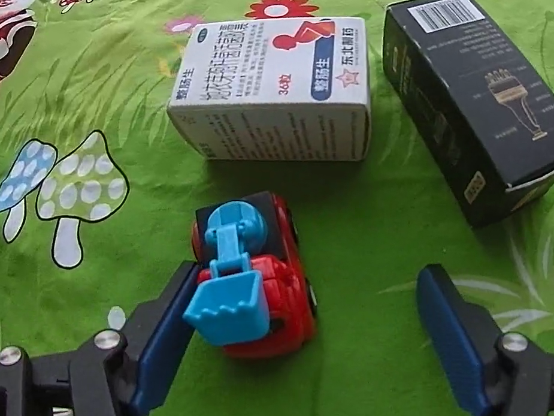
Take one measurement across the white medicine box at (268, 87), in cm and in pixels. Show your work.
Actual size ≈ 5.3 cm
Edges: (268, 19), (268, 159)
Size in pixels = 159 - 19 = 140 px
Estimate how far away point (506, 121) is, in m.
0.102
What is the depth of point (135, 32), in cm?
19.8
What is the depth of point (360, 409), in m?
0.104
